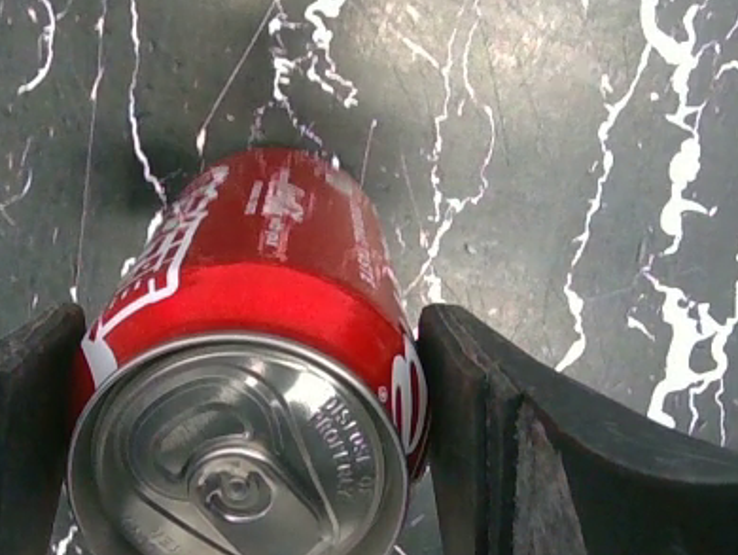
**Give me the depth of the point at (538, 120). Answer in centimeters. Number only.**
21.8

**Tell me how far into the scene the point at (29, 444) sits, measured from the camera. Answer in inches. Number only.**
4.1

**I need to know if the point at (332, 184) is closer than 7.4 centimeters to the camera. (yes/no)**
No

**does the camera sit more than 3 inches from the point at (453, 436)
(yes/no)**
Yes

